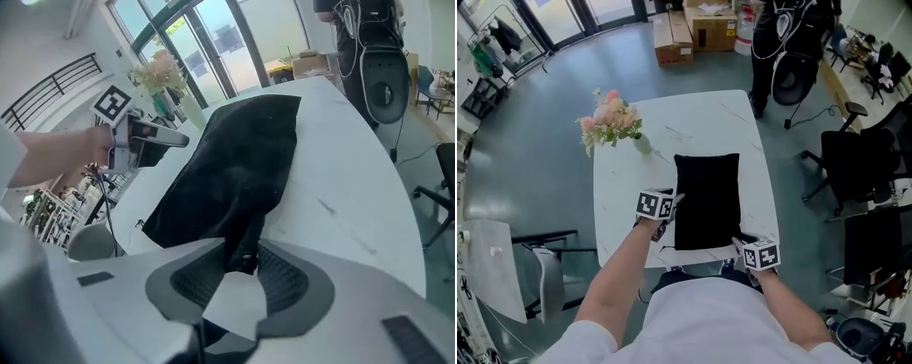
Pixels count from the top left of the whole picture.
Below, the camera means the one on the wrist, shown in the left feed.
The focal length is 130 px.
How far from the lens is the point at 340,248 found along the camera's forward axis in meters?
0.090

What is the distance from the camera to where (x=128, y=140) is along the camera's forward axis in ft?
0.652

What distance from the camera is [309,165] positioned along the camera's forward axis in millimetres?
161

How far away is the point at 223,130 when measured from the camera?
0.633 ft

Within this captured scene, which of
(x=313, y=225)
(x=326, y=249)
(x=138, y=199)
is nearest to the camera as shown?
(x=326, y=249)

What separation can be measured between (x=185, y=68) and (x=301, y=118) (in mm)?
3356

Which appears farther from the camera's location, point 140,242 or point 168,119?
point 168,119

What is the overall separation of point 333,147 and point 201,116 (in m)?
0.419

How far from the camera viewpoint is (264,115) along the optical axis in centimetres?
18.8

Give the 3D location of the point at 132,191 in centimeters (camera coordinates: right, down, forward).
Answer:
(-32.4, 3.6, 41.1)

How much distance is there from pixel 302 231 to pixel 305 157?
4.34 inches

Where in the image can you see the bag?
(238, 156)

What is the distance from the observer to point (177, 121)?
3.393 meters

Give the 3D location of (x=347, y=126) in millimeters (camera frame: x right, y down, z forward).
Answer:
(207, -97, 164)

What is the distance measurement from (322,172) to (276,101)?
0.465 ft

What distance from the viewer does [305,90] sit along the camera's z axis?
315 millimetres

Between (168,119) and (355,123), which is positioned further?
(168,119)

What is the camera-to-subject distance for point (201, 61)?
2.143 meters
